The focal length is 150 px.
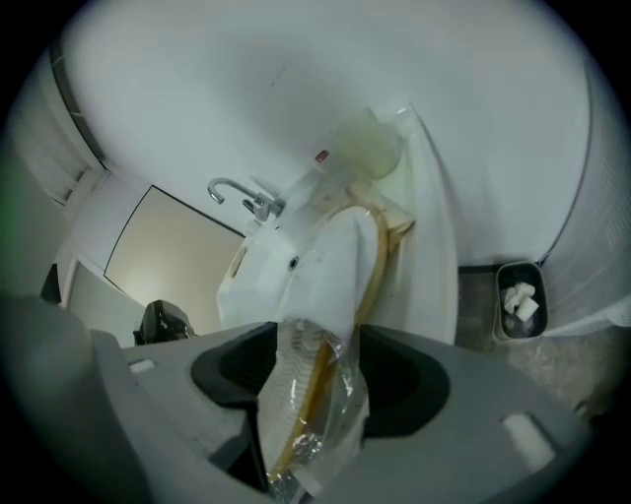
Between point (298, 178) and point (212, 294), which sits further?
point (212, 294)

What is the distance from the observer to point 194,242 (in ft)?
3.326

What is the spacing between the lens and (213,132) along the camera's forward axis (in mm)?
350

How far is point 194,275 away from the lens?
992 millimetres

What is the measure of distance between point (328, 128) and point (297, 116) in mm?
78

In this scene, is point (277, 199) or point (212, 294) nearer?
point (277, 199)

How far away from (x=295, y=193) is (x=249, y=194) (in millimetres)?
181

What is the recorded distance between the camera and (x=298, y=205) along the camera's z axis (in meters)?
0.468

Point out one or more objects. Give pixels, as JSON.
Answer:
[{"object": "bag", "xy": [314, 418]}, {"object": "bin", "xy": [518, 294]}, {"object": "slipper", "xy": [330, 265]}]

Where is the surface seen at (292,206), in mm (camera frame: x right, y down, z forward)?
(-82, -148, 494)

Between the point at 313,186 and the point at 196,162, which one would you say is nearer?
the point at 313,186

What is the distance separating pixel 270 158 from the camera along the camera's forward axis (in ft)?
1.327

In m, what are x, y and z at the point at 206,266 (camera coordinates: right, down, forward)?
(-0.884, 0.136, 1.039)

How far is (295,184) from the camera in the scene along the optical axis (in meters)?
0.463

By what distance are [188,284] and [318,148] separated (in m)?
1.321

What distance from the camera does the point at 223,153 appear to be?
1.399 ft

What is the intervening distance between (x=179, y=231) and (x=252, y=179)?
996 mm

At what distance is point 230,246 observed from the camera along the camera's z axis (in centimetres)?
113.0
